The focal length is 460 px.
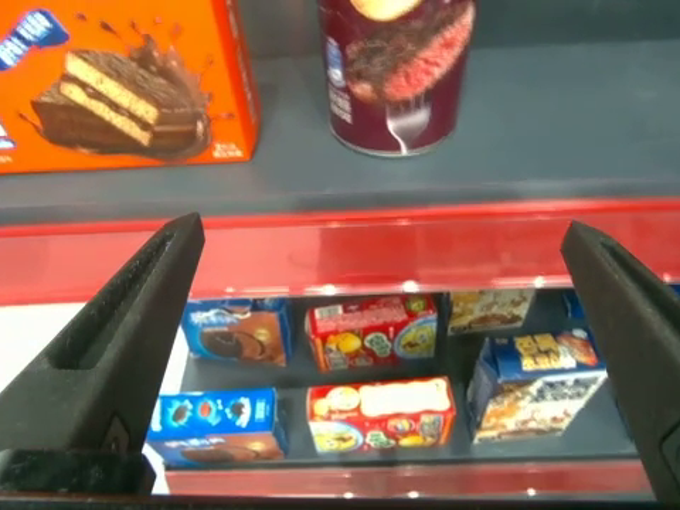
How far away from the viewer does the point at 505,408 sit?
45.2 cm

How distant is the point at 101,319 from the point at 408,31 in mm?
157

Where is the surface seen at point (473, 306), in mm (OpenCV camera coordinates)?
(165, 63, 566)

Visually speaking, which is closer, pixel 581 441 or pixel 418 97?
pixel 418 97

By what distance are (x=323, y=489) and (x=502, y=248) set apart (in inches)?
16.18

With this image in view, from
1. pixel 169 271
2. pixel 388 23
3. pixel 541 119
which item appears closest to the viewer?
pixel 169 271

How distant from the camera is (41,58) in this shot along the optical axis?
19.4 centimetres

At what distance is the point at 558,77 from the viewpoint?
25.8cm

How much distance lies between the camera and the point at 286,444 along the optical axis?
1.678 ft

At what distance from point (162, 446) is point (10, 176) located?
33.9cm

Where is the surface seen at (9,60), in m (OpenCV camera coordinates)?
(-0.138, -0.082, 0.194)

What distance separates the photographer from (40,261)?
0.712ft

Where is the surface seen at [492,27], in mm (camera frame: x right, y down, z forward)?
(97, -144, 292)

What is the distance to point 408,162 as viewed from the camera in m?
0.223

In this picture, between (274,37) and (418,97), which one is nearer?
(418,97)

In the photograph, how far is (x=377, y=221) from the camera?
8.14 inches

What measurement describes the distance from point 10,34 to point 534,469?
56.3cm

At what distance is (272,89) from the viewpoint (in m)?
0.267

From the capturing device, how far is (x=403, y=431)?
0.486 metres

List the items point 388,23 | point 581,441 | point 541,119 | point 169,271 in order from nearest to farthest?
1. point 169,271
2. point 388,23
3. point 541,119
4. point 581,441

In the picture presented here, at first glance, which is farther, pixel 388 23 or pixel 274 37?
pixel 274 37

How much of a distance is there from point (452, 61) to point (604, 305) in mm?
133

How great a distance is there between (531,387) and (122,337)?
16.48 inches
